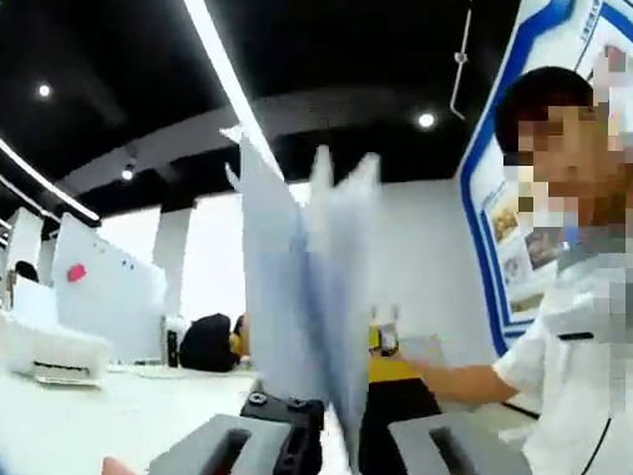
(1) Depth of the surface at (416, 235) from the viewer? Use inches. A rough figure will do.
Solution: Roughly 107 in.
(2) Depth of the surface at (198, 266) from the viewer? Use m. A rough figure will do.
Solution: About 2.95 m from the camera.
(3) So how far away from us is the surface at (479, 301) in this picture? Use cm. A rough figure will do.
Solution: Roughly 226 cm from the viewpoint.
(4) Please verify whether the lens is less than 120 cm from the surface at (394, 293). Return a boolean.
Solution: False
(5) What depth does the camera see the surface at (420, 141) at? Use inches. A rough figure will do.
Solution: Approximately 99 in.
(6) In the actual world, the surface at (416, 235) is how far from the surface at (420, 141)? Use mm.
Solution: ~1018 mm
